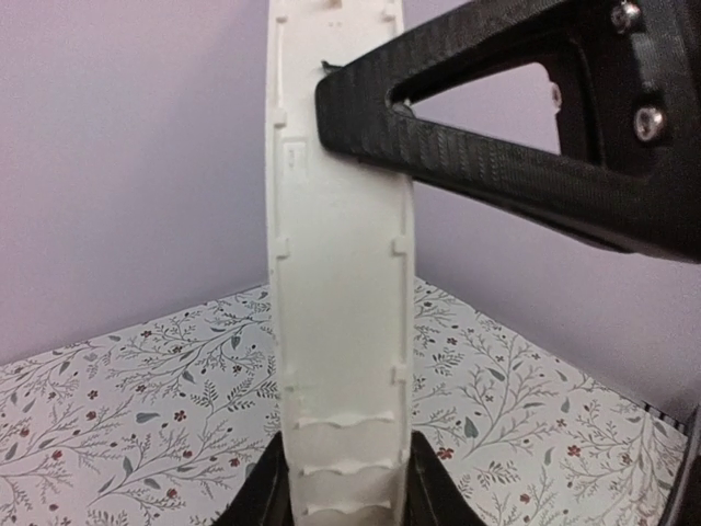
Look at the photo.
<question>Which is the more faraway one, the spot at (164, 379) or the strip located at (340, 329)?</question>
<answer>The spot at (164, 379) is the more distant one.</answer>
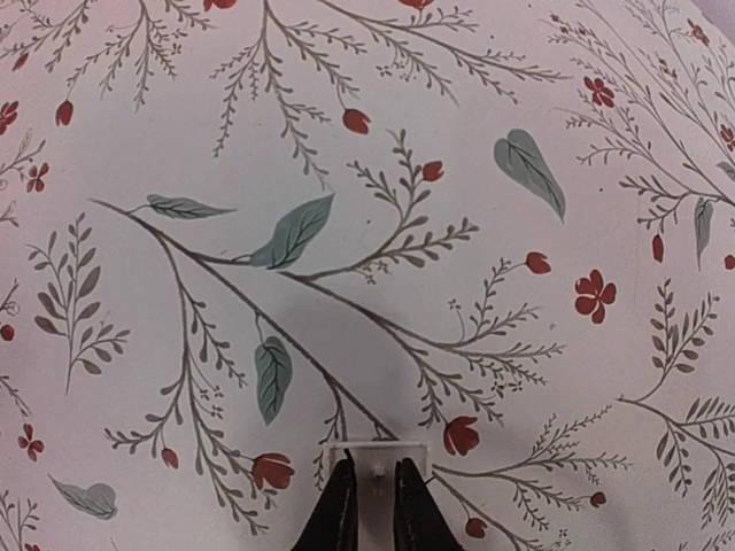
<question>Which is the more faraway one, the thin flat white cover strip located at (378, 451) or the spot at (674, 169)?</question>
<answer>The spot at (674, 169) is the more distant one.</answer>
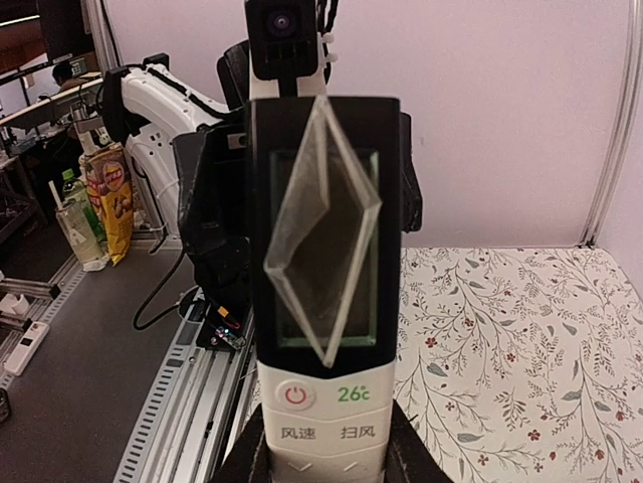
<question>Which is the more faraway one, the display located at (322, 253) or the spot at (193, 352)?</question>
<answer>The spot at (193, 352) is the more distant one.</answer>
